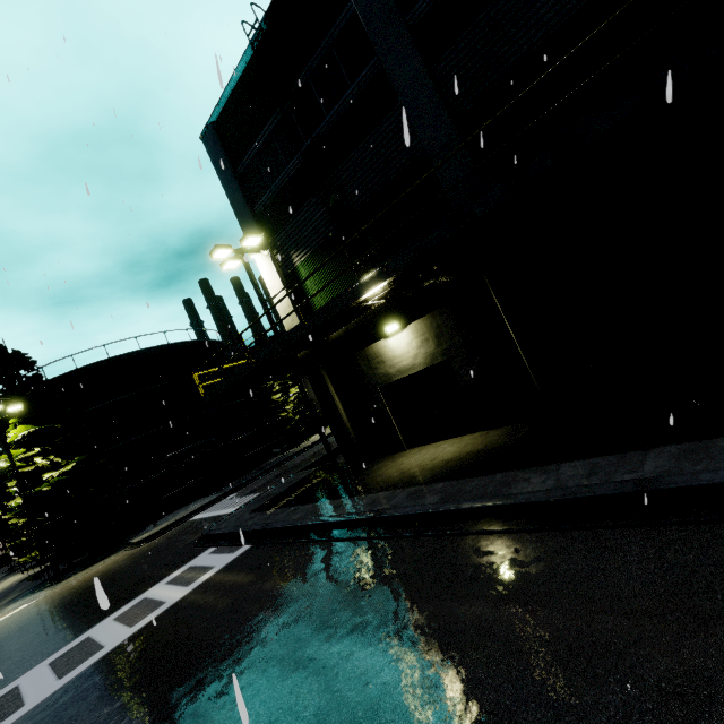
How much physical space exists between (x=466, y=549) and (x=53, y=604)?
18.5 metres

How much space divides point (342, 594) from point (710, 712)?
4.72 metres

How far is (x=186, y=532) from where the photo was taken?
17.6 meters

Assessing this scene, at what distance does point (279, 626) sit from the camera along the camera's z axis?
596cm

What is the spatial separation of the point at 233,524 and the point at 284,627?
8.53m

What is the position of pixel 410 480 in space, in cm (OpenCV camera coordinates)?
(125, 307, 940)

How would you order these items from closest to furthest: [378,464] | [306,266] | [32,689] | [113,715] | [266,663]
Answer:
[266,663] < [113,715] < [32,689] < [378,464] < [306,266]

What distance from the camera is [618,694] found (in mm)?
2879

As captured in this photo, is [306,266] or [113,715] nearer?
[113,715]

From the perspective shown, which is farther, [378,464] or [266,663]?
[378,464]

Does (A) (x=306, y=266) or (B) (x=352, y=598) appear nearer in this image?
(B) (x=352, y=598)

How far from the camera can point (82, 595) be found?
563 inches

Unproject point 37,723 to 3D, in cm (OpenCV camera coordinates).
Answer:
(-569, 635, 636)

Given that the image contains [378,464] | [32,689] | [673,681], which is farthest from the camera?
[378,464]

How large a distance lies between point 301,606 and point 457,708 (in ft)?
12.0

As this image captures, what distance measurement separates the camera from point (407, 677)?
3.91m

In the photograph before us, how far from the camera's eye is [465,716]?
3.23 meters

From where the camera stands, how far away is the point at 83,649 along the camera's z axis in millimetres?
8750

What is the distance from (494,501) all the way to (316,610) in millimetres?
3479

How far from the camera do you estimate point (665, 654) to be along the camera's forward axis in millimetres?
3006

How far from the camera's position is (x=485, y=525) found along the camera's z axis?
6.04m

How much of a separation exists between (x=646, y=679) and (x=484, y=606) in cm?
175

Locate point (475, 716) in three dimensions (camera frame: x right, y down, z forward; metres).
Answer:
(1.00, 3.13, 3.19)
